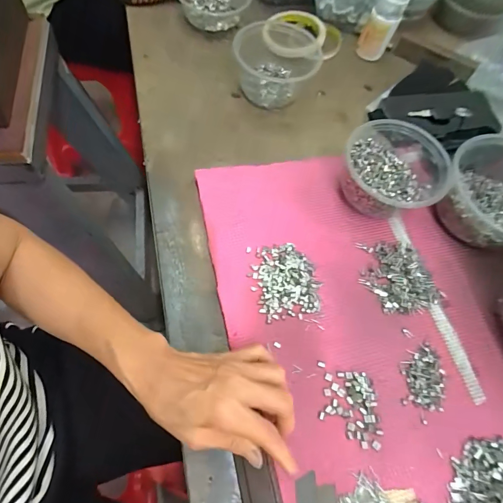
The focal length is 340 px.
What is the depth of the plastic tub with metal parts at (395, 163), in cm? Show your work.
Edge pixels: (342, 168), (451, 168)
Real span ≈ 12.7 cm
Apparent span = 451 - 342 = 109 px
Depth = focal length · real span / apparent span = 340 · 12.7 / 109 = 39.6 cm
